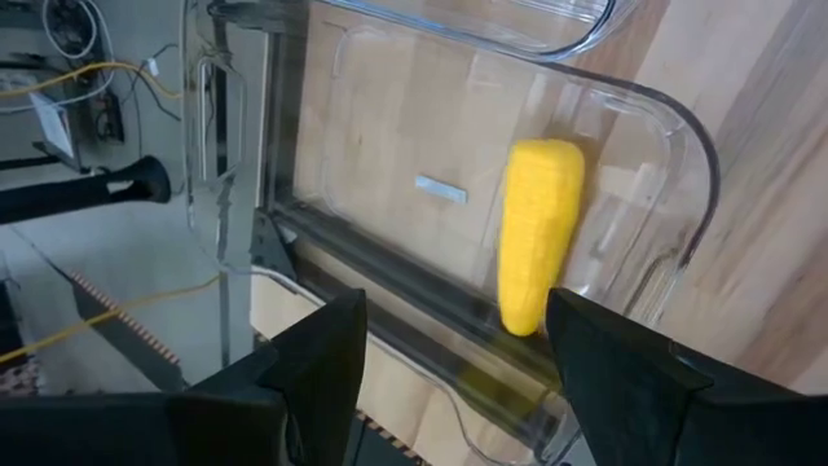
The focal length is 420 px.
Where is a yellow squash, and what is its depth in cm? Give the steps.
Pixel: (537, 233)
Opposite edges: (528, 334), (548, 138)
Apparent size = √((548 - 528)² + (334 - 138)²) = 197 px
Physical size ≈ 11.7 cm
Depth = focal length · physical size / apparent size = 420 · 11.7 / 197 = 24.9 cm
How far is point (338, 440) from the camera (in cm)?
8.2
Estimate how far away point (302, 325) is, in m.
0.084
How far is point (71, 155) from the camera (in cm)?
216.7
